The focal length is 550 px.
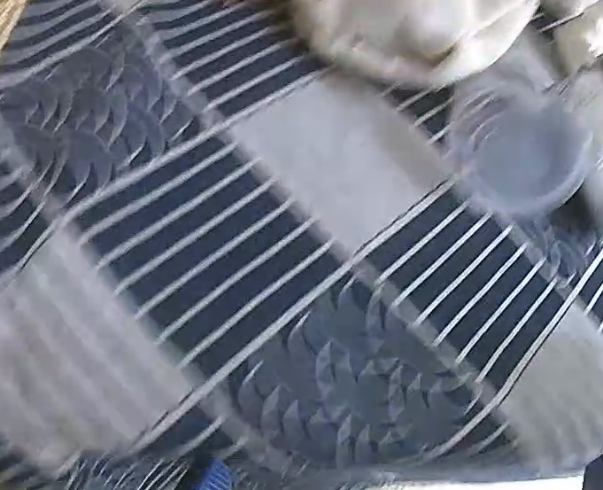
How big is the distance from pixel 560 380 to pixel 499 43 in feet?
0.475

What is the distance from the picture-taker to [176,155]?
7.88 inches

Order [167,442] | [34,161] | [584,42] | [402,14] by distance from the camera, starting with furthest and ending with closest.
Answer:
1. [584,42]
2. [402,14]
3. [34,161]
4. [167,442]

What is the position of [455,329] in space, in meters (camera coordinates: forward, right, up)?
(0.201, 0.058, -0.032)

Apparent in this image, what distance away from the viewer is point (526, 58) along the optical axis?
0.959 ft

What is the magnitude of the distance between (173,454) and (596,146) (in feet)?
0.687

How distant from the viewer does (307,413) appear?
0.565 ft

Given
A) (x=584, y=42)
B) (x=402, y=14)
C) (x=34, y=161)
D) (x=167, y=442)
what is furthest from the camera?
(x=584, y=42)

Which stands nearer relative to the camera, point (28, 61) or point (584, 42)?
point (28, 61)

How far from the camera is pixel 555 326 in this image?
215mm

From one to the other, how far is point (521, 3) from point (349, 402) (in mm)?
177

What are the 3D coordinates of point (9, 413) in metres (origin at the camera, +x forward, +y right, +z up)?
(0.148, -0.094, -0.047)

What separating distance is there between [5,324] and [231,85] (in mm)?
127

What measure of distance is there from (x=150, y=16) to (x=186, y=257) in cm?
11.8

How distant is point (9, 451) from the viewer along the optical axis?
15.2cm

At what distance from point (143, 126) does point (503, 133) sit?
0.137m

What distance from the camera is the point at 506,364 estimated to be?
20.0cm

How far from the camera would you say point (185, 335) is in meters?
0.172

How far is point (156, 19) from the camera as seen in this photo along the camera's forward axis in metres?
0.225

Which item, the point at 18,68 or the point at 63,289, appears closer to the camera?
the point at 63,289

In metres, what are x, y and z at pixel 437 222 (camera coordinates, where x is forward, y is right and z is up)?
(0.220, 0.056, 0.010)

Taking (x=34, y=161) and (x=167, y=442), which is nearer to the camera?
(x=167, y=442)

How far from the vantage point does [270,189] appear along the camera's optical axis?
8.08 inches
